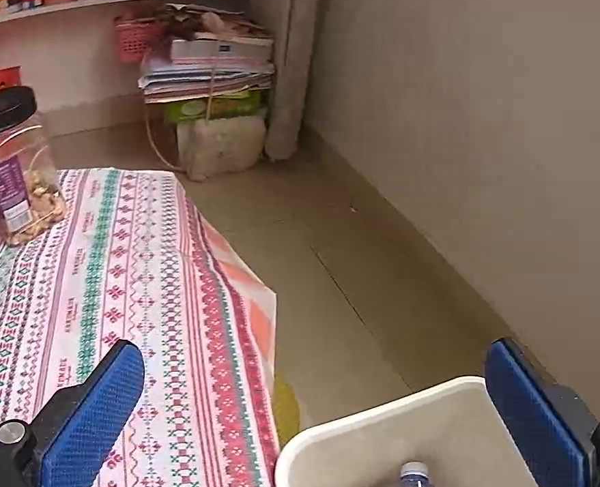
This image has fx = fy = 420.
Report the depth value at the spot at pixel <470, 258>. 27.5 in
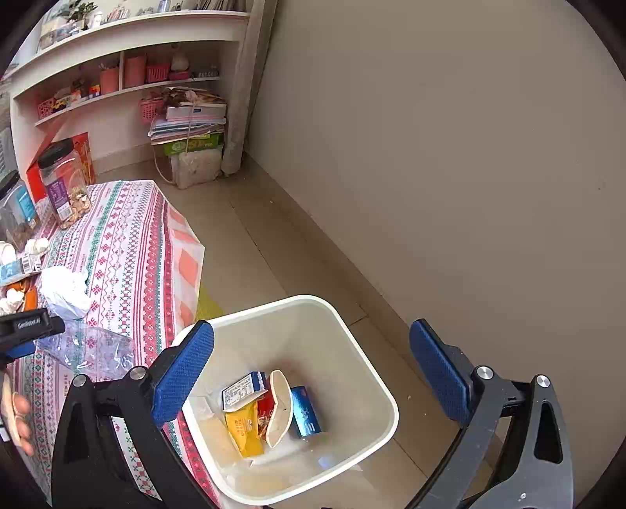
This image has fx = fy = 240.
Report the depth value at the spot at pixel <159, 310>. 10.3 in
